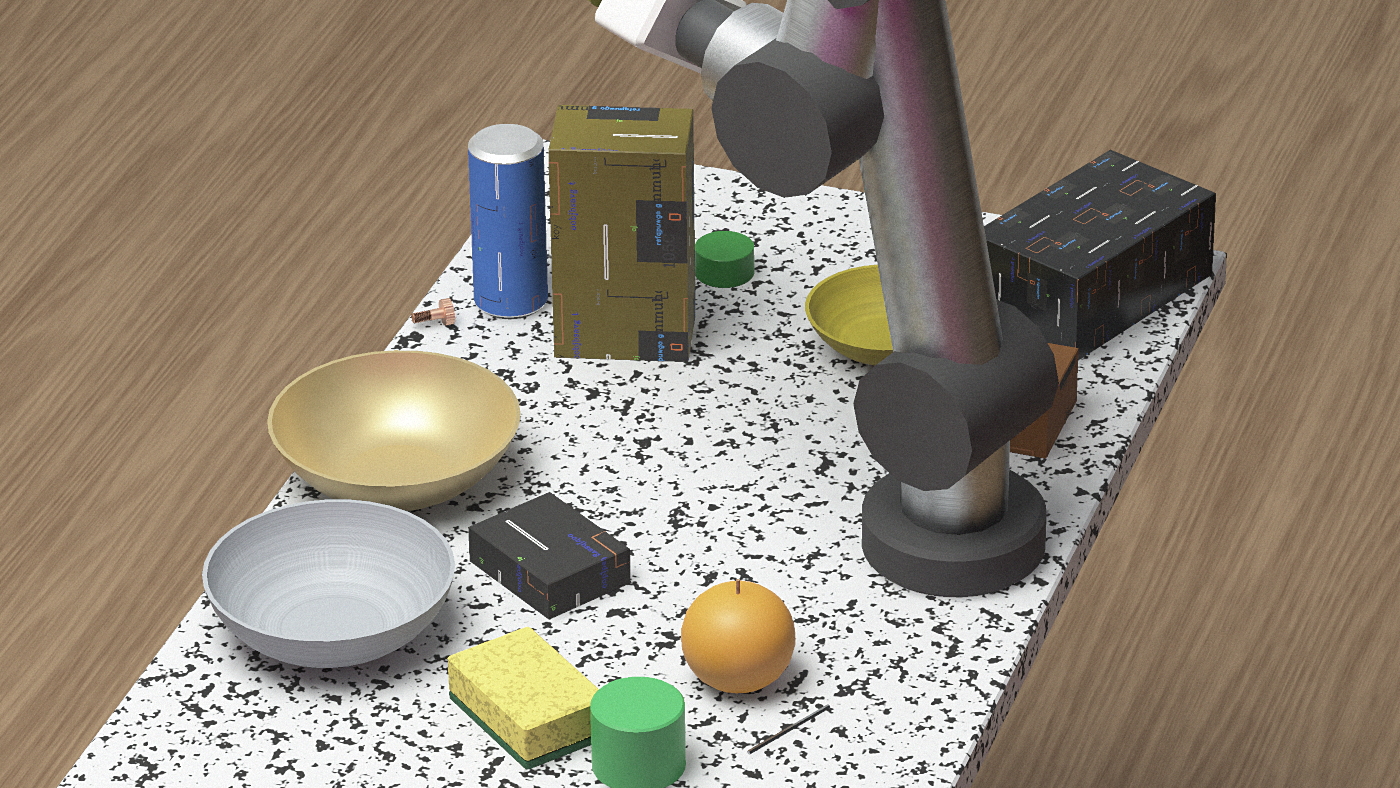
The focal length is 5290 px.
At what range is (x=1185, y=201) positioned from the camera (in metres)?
3.751

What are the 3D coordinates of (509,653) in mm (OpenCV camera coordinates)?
(-121, 164, 3351)

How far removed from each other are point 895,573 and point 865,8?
39.9cm

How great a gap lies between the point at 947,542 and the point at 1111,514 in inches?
52.11

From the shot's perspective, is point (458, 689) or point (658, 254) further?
point (658, 254)

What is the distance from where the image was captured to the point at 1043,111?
17.660ft

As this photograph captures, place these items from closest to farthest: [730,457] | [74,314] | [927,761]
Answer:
1. [927,761]
2. [730,457]
3. [74,314]

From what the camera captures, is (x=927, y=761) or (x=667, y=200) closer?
(x=927, y=761)

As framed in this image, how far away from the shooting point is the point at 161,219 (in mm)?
5216

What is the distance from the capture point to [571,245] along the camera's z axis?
144.16 inches

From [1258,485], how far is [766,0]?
103.6cm

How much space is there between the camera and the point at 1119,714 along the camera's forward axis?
4497 millimetres

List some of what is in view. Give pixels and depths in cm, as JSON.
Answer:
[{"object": "bowl", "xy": [329, 581], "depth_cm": 346.7}]

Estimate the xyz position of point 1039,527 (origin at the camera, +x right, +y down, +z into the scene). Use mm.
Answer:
(223, 88, 3469)

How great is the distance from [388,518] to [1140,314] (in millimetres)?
602

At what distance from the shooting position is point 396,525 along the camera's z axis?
136.38 inches

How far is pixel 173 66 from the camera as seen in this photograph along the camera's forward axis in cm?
548.0

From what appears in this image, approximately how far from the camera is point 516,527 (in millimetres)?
3480
